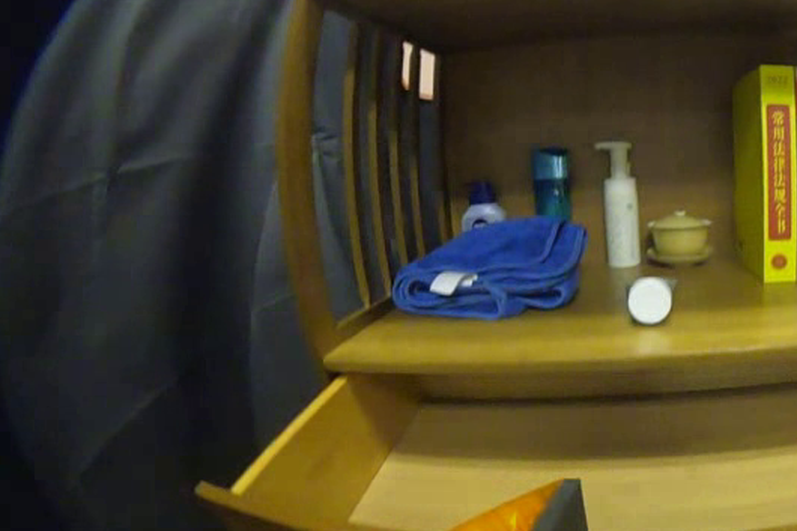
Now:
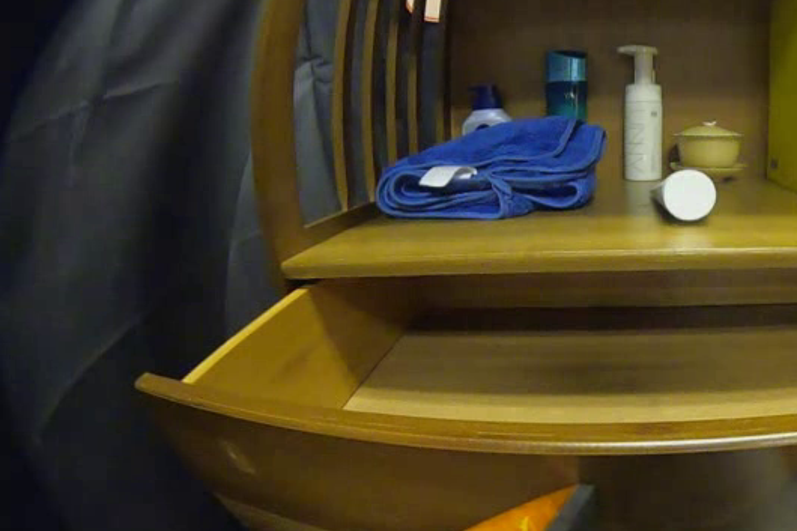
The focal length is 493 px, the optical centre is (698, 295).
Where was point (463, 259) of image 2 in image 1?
[473, 360]
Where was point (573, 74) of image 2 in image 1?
[556, 172]
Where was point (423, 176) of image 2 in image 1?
[432, 282]
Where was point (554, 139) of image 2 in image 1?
[540, 244]
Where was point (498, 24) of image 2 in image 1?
[486, 118]
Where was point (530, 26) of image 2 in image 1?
[514, 120]
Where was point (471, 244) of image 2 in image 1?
[477, 347]
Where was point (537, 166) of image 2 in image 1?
[527, 273]
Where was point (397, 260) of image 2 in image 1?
[419, 360]
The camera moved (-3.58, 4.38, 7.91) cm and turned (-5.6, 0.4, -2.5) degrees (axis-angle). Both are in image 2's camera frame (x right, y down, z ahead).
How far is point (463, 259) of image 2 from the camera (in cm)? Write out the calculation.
Match in image 1: (473, 360)
Lens distortion: too large to triangulate
Depth by eye ≈ 29.3 cm
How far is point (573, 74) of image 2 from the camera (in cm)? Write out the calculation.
Match in image 1: (556, 172)
Lens distortion: too large to triangulate
Depth by eye ≈ 52.9 cm
